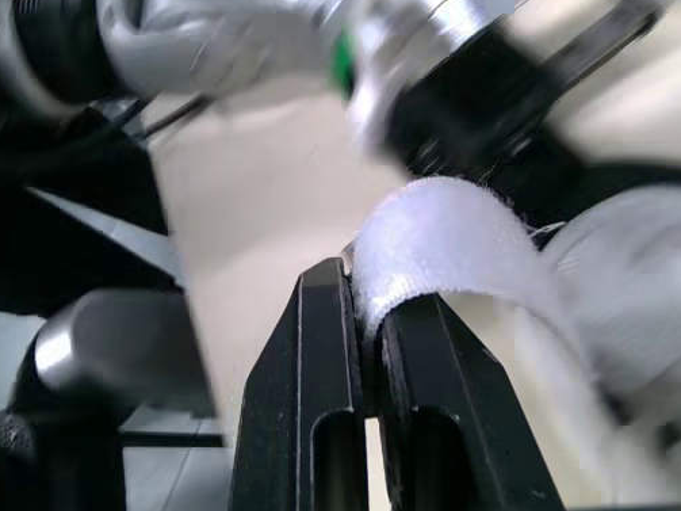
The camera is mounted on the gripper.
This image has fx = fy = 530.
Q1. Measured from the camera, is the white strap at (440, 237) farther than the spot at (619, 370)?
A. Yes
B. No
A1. B

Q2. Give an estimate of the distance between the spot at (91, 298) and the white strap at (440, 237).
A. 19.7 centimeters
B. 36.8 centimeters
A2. B

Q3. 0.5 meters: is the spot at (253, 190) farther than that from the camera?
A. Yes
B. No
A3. B

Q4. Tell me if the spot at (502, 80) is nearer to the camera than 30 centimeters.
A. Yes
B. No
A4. A

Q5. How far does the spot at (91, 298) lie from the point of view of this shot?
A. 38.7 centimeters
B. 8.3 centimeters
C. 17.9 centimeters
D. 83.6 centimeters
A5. A

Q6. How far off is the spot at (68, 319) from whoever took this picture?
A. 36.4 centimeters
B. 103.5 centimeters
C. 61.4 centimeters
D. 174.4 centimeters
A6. A

